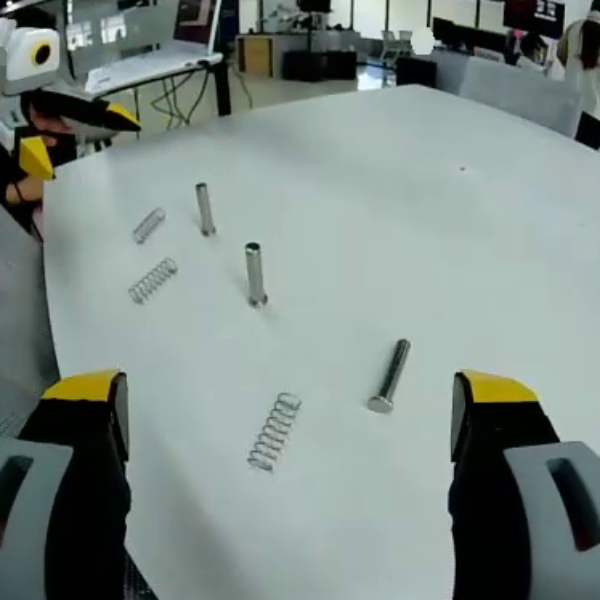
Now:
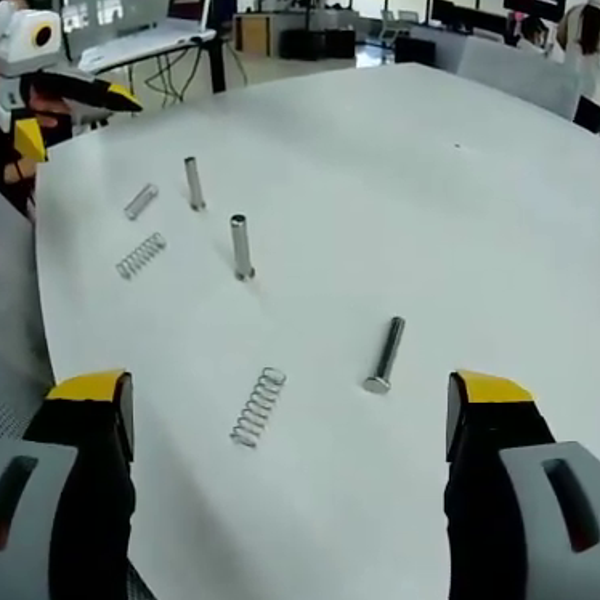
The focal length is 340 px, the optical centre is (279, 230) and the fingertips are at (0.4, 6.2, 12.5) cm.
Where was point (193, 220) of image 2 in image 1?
[203, 246]
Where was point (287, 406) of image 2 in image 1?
[301, 430]
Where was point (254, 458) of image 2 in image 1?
[270, 481]
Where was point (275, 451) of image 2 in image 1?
[290, 474]
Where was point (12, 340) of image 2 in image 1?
[20, 357]
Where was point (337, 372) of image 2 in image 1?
[344, 392]
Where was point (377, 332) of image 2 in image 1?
[382, 354]
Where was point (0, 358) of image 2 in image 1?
[7, 372]
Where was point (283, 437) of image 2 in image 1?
[297, 460]
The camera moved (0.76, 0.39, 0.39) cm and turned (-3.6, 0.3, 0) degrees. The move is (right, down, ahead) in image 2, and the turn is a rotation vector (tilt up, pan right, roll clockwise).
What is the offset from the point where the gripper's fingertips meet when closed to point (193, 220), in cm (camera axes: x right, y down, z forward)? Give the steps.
In image 1: (203, 246)
Lens distortion: small
Without the rotation = (203, 246) rotated by (3.6, -0.3, 0) degrees = (201, 225)
Disparity in x = 201 - 193 = 8 px, too small to triangulate
Depth by eye: about 34.5 cm
Right of the camera: about -8.9 cm
Down from the camera: about -1.1 cm
Offset = (right, down, depth) - fingertips = (-8.9, -1.1, 34.5) - (0.4, 6.2, 12.5) = (-9.3, -7.3, 22.0) cm
Between the fingers? no
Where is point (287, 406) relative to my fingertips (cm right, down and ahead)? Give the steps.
In image 1: (301, 430)
Lens distortion: too large to triangulate
Depth by eye: about 19.0 cm
Right of the camera: about 0.5 cm
Down from the camera: about 10.9 cm
Offset = (right, down, depth) - fingertips = (0.5, 10.9, 19.0) - (0.4, 6.2, 12.5) = (0.1, 4.7, 6.5) cm
Between the fingers? no
